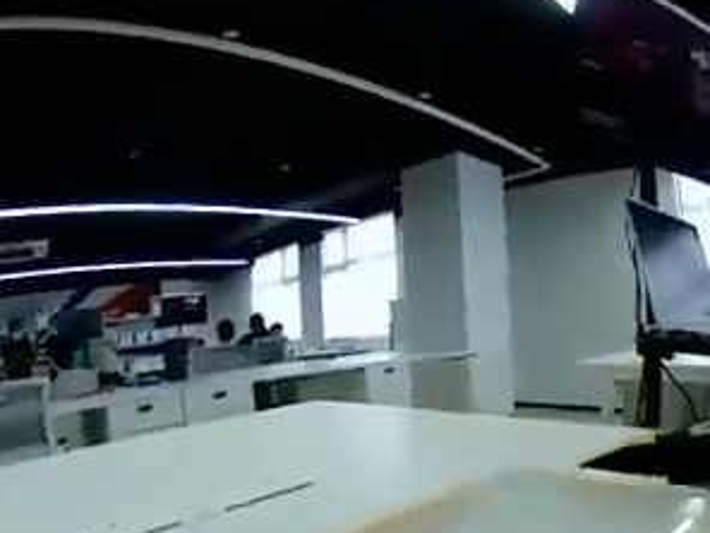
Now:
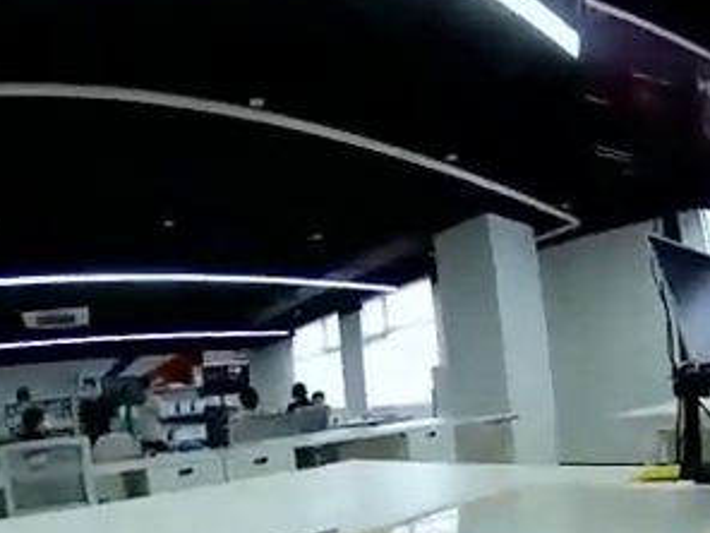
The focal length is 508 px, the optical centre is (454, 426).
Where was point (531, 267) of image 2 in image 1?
[497, 208]
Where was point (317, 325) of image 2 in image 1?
[277, 254]
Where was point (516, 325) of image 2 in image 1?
[479, 264]
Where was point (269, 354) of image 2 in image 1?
[227, 284]
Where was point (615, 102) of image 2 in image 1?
[608, 67]
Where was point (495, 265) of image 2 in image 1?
[461, 204]
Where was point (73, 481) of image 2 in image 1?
[33, 423]
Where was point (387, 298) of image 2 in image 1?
[348, 230]
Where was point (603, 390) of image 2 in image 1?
[562, 333]
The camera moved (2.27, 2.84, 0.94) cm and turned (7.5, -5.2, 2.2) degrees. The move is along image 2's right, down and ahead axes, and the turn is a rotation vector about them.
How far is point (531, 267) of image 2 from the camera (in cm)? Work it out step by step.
Match in image 1: (497, 208)
Lens distortion: too large to triangulate
Estimated depth ≈ 458.9 cm
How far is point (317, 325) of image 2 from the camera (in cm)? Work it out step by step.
Match in image 1: (277, 254)
Lens distortion: too large to triangulate
Estimated depth ≈ 586.9 cm
